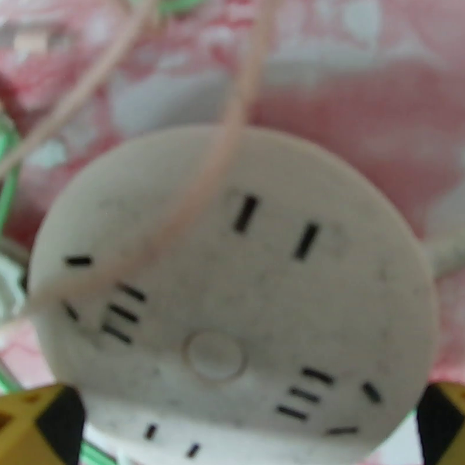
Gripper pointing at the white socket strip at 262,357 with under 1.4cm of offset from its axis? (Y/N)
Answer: N
